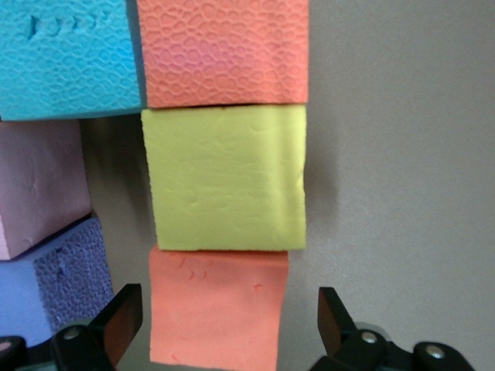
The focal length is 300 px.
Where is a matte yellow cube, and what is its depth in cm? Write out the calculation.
Pixel: (225, 178)
Edge pixels: (149, 177), (303, 177)
Span in pixels = 303 − 149 = 154 px
Actual span ≈ 5.9 cm
Depth = focal length × actual span ÷ span in pixels = 300 × 5.9 ÷ 154 = 11.5 cm
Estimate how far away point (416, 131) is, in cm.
15.9
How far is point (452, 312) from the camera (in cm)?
18.4
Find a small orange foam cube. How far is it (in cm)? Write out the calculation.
Pixel: (217, 309)
Edge pixels: (151, 306), (280, 312)
Span in pixels = √((280 − 151)² + (312 − 306)²) = 129 px
Actual span ≈ 5.7 cm
Depth = focal length × actual span ÷ span in pixels = 300 × 5.7 ÷ 129 = 13.3 cm
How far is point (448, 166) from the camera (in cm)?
16.2
